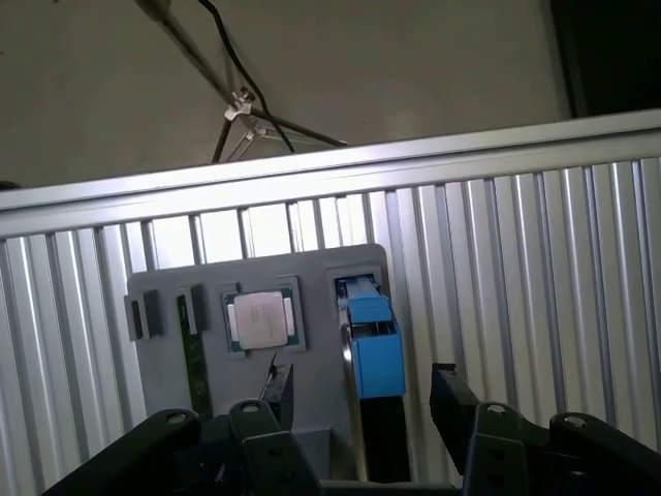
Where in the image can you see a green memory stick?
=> (191,351)
